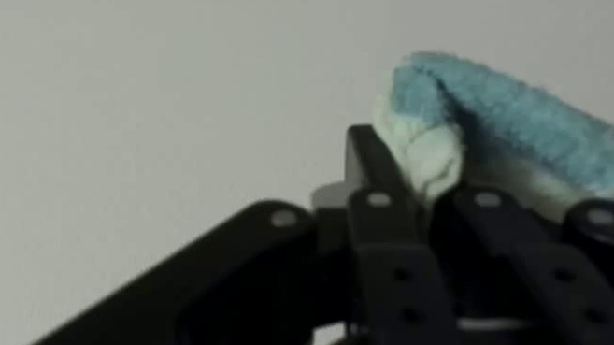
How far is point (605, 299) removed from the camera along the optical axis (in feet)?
0.32

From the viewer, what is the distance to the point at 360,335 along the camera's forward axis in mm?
90

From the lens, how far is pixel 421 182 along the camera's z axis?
142mm

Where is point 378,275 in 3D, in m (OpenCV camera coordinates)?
(0.010, 0.015, 0.102)

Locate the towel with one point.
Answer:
[543, 132]

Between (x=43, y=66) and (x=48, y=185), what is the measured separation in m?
0.14

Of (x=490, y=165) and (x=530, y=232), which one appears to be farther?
(x=490, y=165)

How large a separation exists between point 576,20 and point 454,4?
139 mm

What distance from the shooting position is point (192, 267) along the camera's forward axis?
11.0cm

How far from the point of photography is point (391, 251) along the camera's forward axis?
11.0cm

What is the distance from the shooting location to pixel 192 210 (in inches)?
26.57

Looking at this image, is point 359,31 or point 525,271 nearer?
point 525,271

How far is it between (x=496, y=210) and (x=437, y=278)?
3.5 centimetres

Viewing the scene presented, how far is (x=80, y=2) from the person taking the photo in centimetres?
77.0

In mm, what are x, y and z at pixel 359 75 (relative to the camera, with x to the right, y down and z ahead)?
(57, -107, 745)

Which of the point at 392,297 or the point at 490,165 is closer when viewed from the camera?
the point at 392,297

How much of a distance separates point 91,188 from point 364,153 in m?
0.57

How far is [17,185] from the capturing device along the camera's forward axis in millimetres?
675
